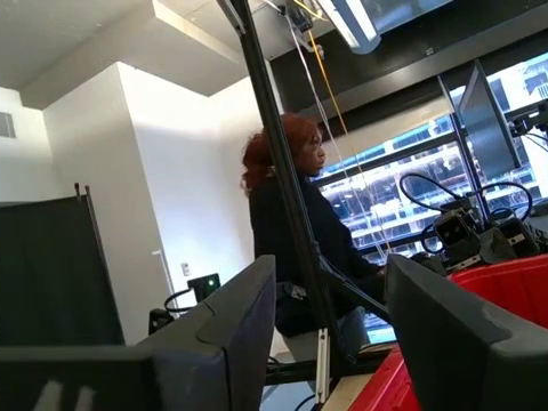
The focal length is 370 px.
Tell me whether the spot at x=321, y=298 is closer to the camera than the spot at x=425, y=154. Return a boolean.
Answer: True
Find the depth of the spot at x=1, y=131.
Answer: 2.94 m
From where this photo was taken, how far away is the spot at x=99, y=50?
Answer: 2.89 m
